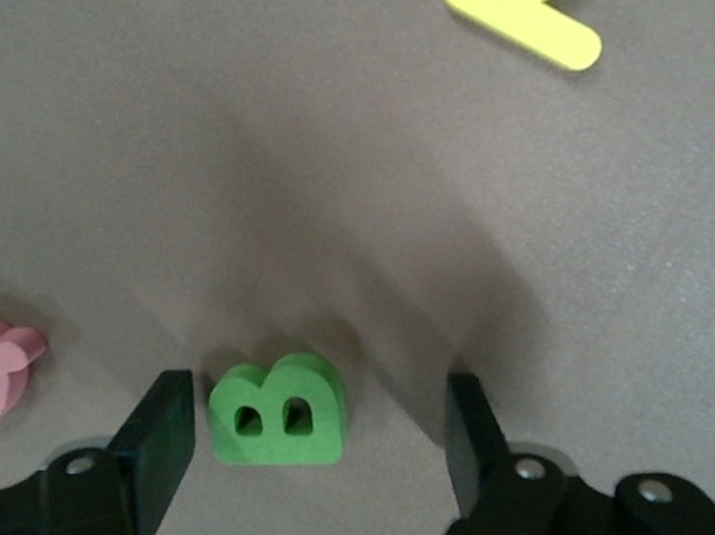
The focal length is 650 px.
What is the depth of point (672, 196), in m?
0.14
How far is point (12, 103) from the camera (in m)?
0.15
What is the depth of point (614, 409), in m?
0.15
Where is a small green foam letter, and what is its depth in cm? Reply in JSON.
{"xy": [280, 416], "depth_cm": 14.6}
